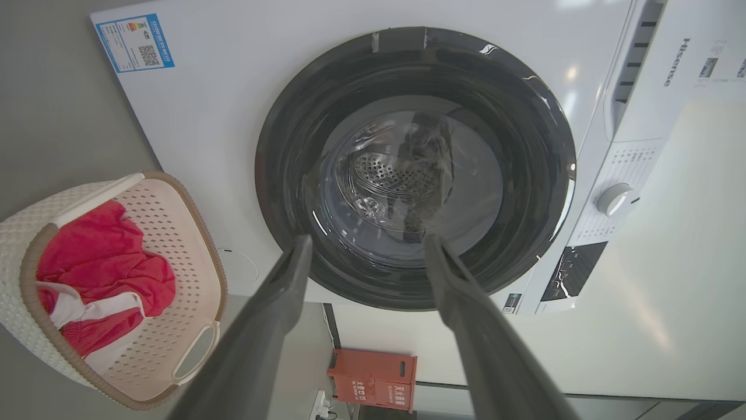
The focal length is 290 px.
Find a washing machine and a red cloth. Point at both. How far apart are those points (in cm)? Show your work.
Washing machine: pixel (369, 124), depth: about 46.1 cm
Red cloth: pixel (97, 261), depth: about 40.6 cm
Gap in the image plane: about 45.5 cm
Depth gap = 46.1 - 40.6 = 5.5 cm
Distance = sqrt(gap in the image plane^2 + depth gap^2) = sqrt(45.5^2 + 5.5^2) = 45.8 cm
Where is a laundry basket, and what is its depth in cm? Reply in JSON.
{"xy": [141, 382], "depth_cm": 40.6}
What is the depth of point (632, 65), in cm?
38.0
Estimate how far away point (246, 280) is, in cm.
69.7
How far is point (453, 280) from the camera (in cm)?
8.1
